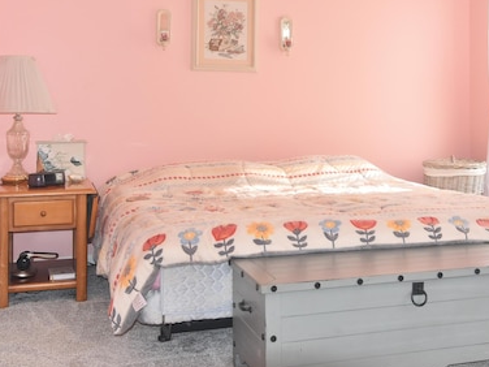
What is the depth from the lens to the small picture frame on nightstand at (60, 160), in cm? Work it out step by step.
Opposite edges: (36, 161), (85, 161)
Physical size across the line of sight ≈ 29.5 cm
Size in the image = 85 - 36 = 49 px
Focal length ≈ 730 px
Distance from the camera = focal length · physical size / size in the image = 730 · 29.5 / 49 = 439.5 cm
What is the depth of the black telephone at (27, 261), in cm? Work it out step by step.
Opposite edges: (18, 279), (57, 252)
Physical size across the line of sight ≈ 25.3 cm
Size in the image = √((57 - 18)² + (279 - 252)²) = 47 px
Distance from the camera = focal length · physical size / size in the image = 730 · 25.3 / 47 = 393.0 cm
